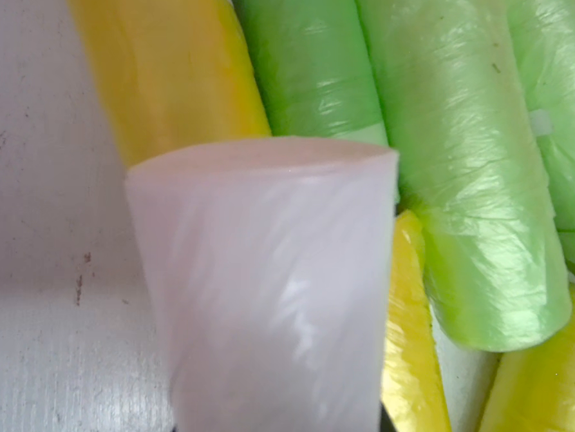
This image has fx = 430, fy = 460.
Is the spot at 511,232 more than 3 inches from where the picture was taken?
Yes.
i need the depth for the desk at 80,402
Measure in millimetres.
Roughly 163 millimetres.
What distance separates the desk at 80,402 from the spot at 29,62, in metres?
Roughly 0.115 metres.
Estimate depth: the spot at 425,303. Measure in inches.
Roughly 6.2 inches.
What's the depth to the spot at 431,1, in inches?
Roughly 5.2 inches.
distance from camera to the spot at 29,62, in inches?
Roughly 5.7 inches.
